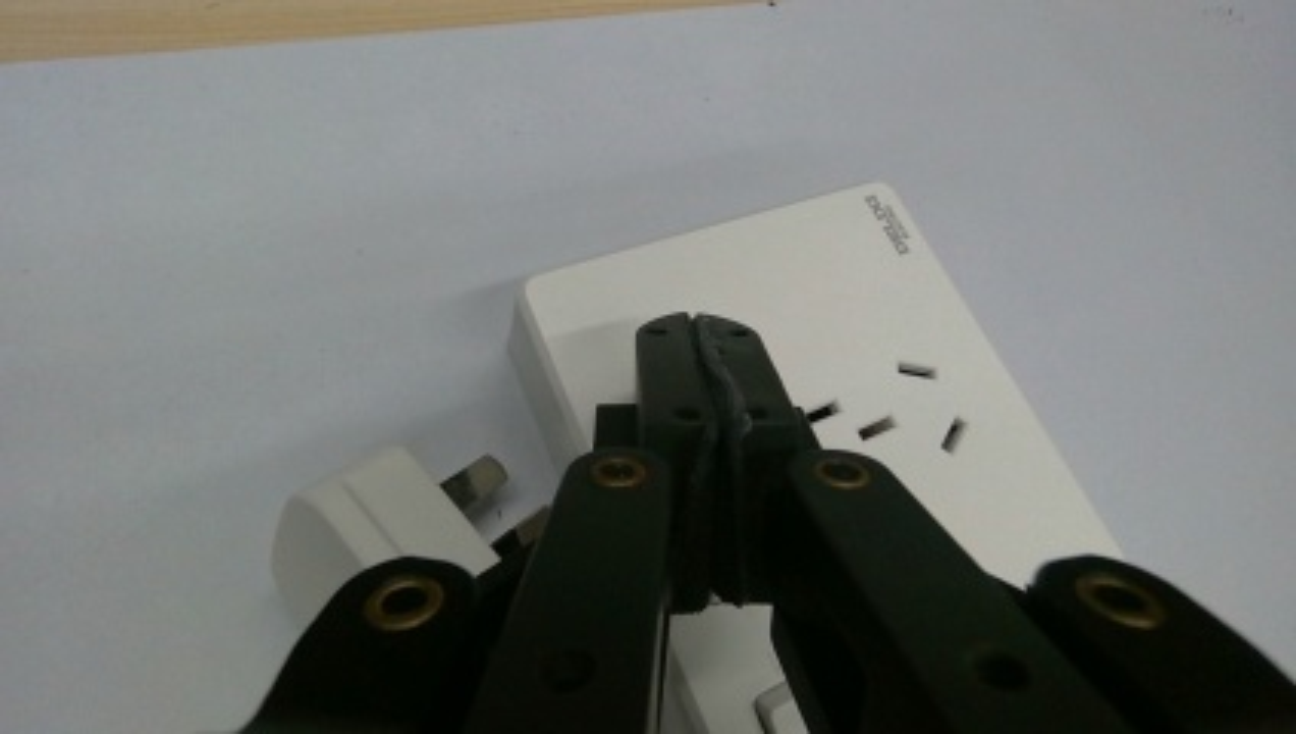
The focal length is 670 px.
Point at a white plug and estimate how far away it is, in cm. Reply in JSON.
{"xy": [374, 515], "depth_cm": 8.6}
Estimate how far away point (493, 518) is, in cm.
12.3
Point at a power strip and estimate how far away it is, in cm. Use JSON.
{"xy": [820, 270], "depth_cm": 12.8}
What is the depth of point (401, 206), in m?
0.144
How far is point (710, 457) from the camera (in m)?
0.081
